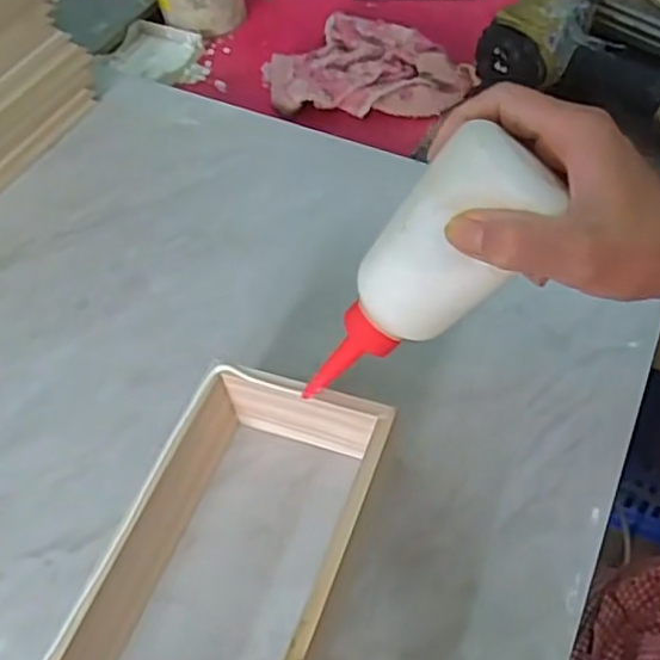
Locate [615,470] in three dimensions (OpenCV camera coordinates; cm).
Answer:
(15.6, 7.7, 40.7)

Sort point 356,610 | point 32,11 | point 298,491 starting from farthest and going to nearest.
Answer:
point 32,11, point 298,491, point 356,610

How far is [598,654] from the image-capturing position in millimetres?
403

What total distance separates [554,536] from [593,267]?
16.2 cm

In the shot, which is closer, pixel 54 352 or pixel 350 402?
pixel 350 402

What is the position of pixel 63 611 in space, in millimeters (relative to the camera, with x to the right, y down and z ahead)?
(-127, 135, 399)

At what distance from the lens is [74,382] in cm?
47.4

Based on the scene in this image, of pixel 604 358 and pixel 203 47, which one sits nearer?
pixel 604 358

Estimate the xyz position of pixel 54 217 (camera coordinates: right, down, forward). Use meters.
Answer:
(-0.194, -0.081, 0.557)

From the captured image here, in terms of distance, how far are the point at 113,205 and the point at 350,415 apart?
27.3 cm

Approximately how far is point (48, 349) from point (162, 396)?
83 mm

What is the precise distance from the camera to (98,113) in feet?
2.040

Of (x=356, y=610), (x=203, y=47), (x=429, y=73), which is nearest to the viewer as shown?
(x=356, y=610)

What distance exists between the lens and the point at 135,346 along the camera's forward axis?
1.607 ft

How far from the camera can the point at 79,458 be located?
445mm

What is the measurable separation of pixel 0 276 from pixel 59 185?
3.47 inches

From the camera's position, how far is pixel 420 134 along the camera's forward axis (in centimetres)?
60.7

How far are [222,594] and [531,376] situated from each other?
20.6 cm

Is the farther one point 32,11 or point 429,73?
point 429,73

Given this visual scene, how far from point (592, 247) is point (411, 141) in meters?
0.343

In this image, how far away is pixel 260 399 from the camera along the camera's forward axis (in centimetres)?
40.8

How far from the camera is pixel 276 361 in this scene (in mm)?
469

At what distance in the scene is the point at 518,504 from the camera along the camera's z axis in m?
0.401
